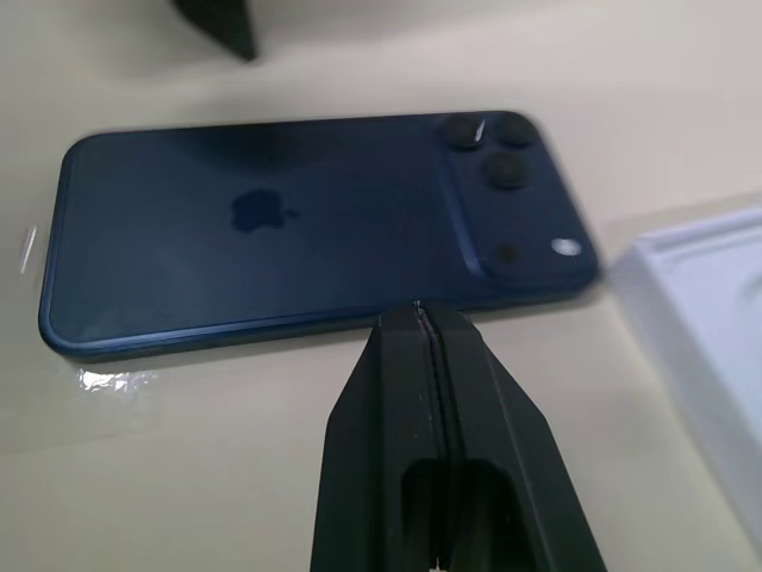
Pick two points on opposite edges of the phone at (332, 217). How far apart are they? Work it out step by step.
Real size: about 15.4 cm
Endpoints: (48, 253), (566, 189)
Apparent size = sqrt((566 - 48)^2 + (253 - 189)^2) = 522 px
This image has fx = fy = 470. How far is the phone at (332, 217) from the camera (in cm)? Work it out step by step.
Depth = focal length * real size / apparent size = 470 * 15.4 / 522 = 13.9 cm
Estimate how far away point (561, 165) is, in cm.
17.0
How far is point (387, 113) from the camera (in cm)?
17.7
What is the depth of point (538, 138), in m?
0.161
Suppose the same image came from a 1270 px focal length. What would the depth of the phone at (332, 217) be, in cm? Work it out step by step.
Depth = focal length * real size / apparent size = 1270 * 15.4 / 522 = 37.5 cm
